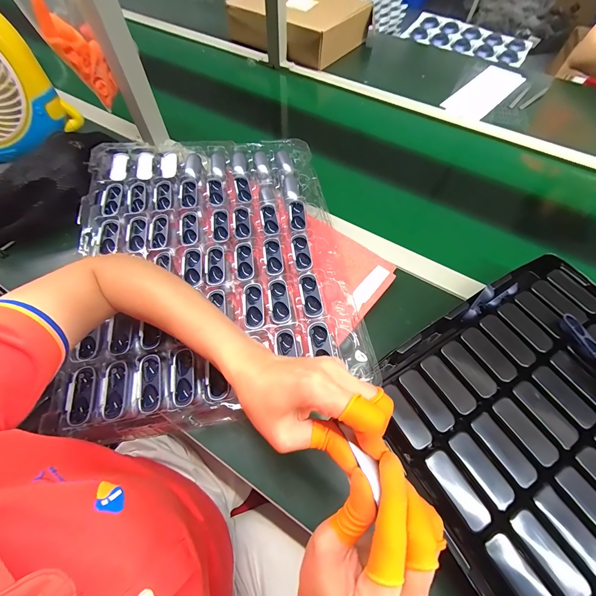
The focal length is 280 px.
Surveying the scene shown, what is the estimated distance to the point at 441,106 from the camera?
2.221 feet

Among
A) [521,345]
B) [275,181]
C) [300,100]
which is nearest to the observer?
[521,345]

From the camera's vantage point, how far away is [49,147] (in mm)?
422

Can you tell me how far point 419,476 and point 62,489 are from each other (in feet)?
1.006

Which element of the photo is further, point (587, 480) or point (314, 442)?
point (587, 480)

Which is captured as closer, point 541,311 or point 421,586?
point 421,586

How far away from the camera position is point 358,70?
0.864 metres

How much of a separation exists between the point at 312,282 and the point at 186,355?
171 millimetres

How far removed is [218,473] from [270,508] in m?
0.134

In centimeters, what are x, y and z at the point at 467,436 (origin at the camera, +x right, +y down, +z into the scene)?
(16.6, 13.6, 27.6)

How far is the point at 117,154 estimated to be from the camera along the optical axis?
44.8cm

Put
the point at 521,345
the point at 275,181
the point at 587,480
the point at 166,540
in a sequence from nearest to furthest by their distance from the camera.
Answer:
the point at 166,540, the point at 587,480, the point at 521,345, the point at 275,181

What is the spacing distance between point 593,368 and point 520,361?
0.251 ft

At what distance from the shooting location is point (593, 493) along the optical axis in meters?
0.253

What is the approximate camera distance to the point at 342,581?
0.535 feet

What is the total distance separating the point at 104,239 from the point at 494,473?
527 mm

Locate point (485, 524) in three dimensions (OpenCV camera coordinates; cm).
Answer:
(16.0, 19.3, 24.1)

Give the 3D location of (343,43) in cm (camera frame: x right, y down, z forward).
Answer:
(12.3, -68.7, 76.2)

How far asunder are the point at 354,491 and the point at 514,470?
0.191m

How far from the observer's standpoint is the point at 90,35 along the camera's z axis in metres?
0.439

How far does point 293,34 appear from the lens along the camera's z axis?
2.419 ft

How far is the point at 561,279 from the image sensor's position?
361mm

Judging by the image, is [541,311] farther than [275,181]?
No
